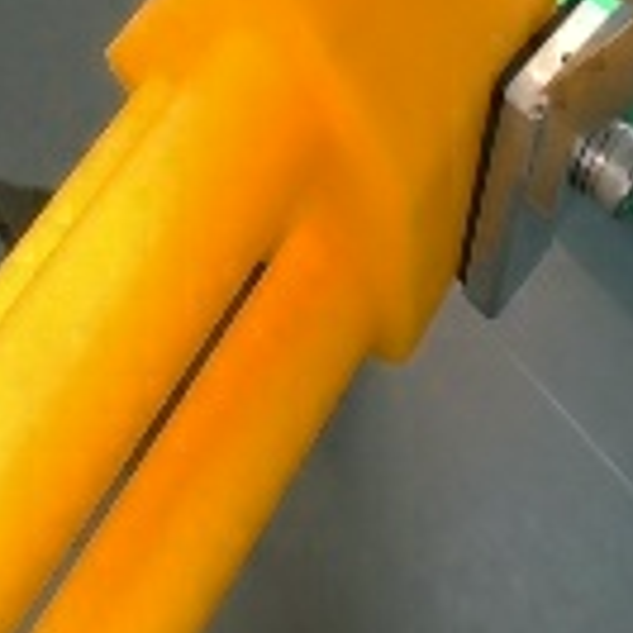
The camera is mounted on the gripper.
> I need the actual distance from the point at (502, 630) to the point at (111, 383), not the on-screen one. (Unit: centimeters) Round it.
19
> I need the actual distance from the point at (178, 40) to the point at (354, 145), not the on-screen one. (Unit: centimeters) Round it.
3
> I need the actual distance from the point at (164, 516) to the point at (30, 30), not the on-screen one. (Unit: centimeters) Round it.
32
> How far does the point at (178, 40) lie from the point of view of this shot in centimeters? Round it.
11
